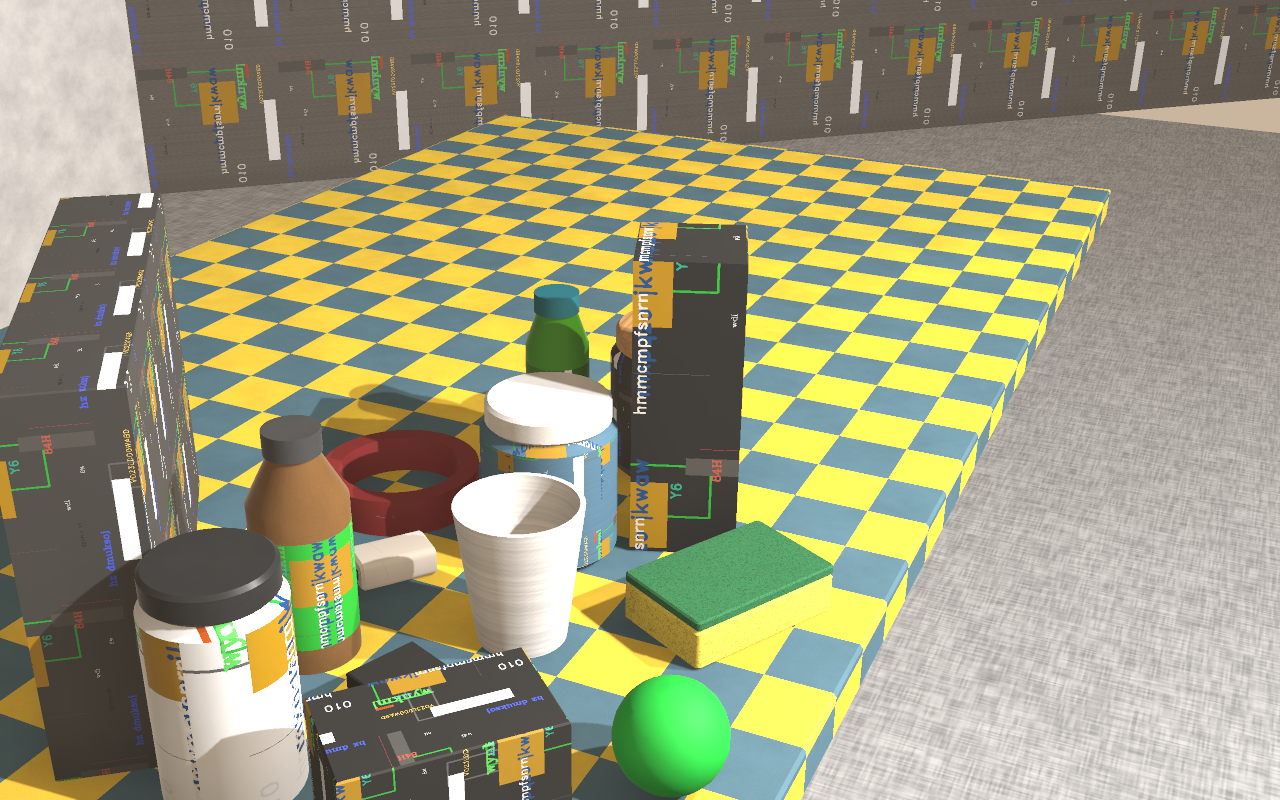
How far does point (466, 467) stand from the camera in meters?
0.901

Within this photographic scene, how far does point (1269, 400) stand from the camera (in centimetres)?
273.0

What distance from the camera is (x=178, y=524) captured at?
0.759m

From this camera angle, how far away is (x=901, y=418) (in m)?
1.033

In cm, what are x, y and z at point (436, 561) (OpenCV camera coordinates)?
(-11.9, 9.4, 82.6)

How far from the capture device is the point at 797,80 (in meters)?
4.432

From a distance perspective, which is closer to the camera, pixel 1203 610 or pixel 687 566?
pixel 687 566

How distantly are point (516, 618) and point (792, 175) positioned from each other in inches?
38.73

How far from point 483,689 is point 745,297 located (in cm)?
29.3

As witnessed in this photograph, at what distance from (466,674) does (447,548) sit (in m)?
0.266

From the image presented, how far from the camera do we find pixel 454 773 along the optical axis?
0.553 metres

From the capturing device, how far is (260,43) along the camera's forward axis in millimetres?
3813

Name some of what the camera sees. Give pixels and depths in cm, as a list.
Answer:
- sponge (727, 592): 76.0 cm
- plug (394, 560): 81.2 cm

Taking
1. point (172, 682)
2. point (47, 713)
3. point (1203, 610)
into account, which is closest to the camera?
point (172, 682)

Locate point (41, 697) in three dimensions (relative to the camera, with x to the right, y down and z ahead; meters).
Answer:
(-0.270, 0.134, 0.639)

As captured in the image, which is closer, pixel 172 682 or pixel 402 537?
pixel 172 682

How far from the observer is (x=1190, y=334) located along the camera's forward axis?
3036 mm

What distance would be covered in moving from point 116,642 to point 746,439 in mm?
482
